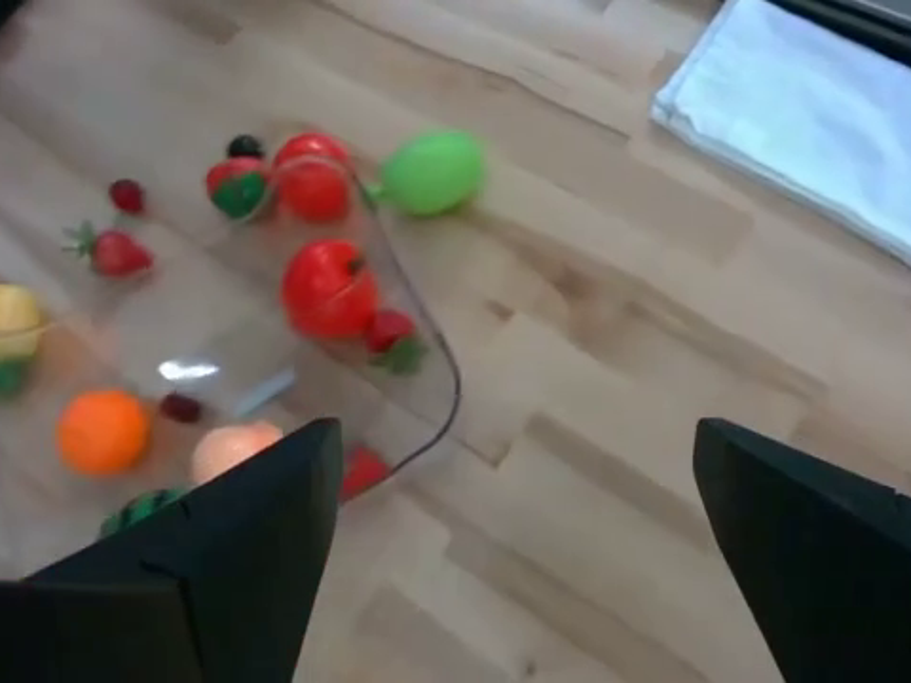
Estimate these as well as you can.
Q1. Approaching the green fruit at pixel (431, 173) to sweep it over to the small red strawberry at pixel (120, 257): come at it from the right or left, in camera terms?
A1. right

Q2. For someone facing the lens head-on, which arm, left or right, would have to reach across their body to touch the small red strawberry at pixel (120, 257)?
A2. left

